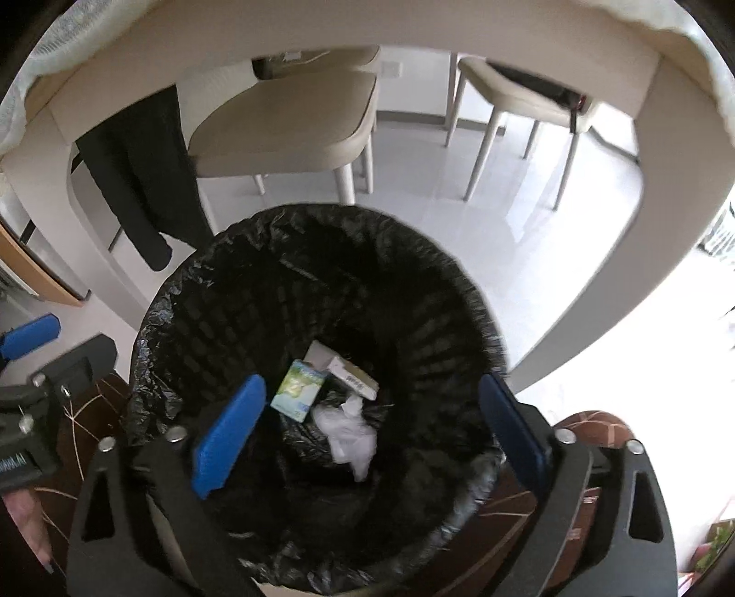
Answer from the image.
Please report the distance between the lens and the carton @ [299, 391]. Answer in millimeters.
about 356 mm
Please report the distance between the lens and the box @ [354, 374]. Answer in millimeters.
about 325 mm
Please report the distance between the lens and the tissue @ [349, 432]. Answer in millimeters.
about 324 mm
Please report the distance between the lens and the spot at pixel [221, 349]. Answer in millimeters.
about 261 mm
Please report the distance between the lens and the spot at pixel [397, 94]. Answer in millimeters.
about 1152 mm
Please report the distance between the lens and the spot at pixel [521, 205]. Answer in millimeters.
about 965 mm
